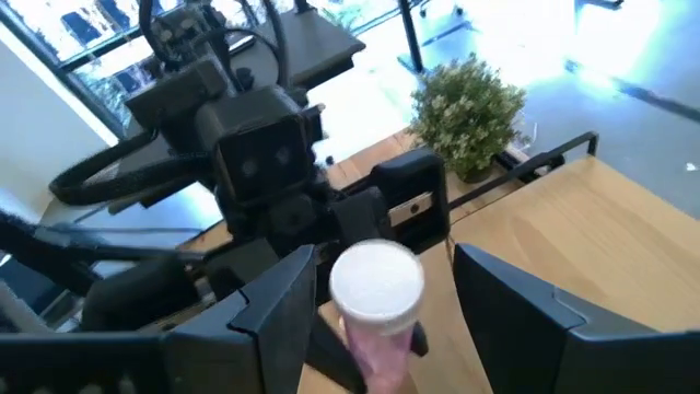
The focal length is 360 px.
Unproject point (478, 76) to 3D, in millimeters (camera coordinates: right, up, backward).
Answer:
(173, 174, -506)

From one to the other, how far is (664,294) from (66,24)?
3.724 metres

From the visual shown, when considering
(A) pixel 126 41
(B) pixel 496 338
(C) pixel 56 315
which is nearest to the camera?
(B) pixel 496 338

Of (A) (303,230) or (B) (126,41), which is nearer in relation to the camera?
(A) (303,230)

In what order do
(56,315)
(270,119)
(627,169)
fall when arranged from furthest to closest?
(627,169) > (56,315) > (270,119)

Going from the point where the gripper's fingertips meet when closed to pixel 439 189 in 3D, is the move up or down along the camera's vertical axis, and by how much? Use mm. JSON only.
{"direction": "up", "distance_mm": 23}

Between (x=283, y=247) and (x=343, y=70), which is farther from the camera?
(x=343, y=70)

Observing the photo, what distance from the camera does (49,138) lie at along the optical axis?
283.6 centimetres

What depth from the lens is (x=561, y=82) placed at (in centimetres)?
204.2

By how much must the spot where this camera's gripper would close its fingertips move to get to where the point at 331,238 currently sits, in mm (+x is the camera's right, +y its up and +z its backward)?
(-23, -2, -67)

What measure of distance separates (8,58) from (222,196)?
11.648 feet

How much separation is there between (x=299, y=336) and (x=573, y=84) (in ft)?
7.800

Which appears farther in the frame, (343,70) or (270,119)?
(343,70)

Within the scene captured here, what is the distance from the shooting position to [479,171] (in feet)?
1.754

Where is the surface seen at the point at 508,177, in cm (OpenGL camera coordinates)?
(17.1, 2.2, -40.2)

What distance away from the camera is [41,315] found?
50.75 inches

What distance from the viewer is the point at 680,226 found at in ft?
1.083

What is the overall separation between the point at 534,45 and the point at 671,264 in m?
2.524

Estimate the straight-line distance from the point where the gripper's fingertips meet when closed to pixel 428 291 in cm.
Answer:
44.6

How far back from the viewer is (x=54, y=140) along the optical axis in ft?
9.391

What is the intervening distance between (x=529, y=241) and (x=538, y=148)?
1.597 meters

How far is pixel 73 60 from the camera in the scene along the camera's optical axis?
2.792 metres

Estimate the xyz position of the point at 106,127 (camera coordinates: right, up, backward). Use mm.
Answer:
(-2220, 615, -3098)

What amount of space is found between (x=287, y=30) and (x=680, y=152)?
5.499ft

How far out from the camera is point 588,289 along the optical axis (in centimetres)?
31.9

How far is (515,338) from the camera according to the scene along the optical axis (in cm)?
7.2

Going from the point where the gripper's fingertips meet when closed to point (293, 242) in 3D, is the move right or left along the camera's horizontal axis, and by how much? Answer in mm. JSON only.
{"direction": "left", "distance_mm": 42}
